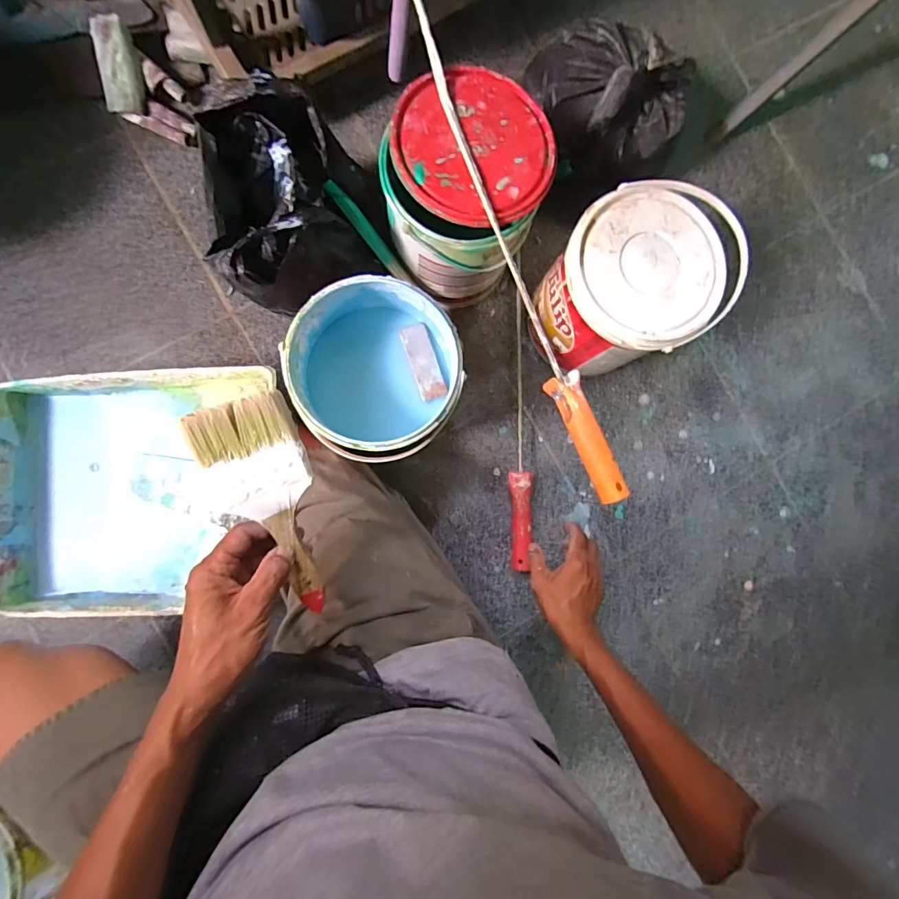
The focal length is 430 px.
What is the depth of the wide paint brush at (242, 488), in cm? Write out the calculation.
Edge pixels: (242, 396), (316, 612)
Actual size across the view ~ 17.5 cm
Size in pixels = sqrt((316 - 242)**2 + (612 - 396)**2) = 228 px
Distance = focal length * actual size / size in pixels = 430 * 17.5 / 228 = 33.0 cm
